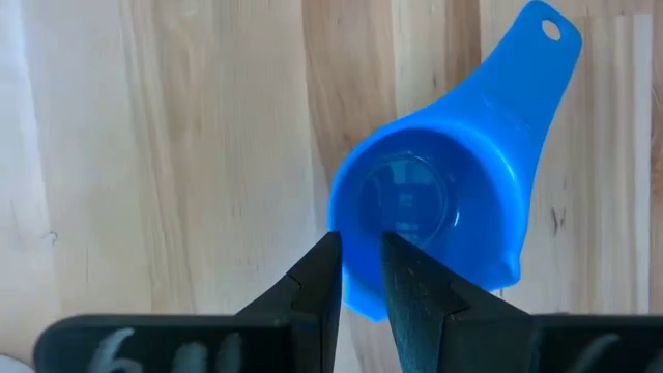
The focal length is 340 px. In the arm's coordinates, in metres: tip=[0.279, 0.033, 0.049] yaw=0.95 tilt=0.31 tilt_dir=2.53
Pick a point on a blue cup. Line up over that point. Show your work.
Blue cup: pixel (435, 207)
Going straight down, the gripper lands at: (356, 227)
Offset right in the picture: about 0.041 m
Offset up in the picture: about 0.008 m
Picture right, in the arm's axes = (cos(yaw), sin(yaw)) = (cos(0.95), sin(0.95)) = (0.582, 0.813)
Picture up, in the arm's axes = (-sin(yaw), cos(yaw)) = (-0.813, 0.582)
Move = offset right * picture right + offset up * picture up = 0.041 * (0.582, 0.813) + 0.008 * (-0.813, 0.582) = (0.017, 0.038) m
New position = tip + move = (0.279, 0.033) + (0.017, 0.038) = (0.296, 0.071) m
Distance to move = sqrt(0.017^2 + 0.038^2) = 0.042 m
Lined up before moving (within 0.02 m)? 0.042 >= 0.02, so no
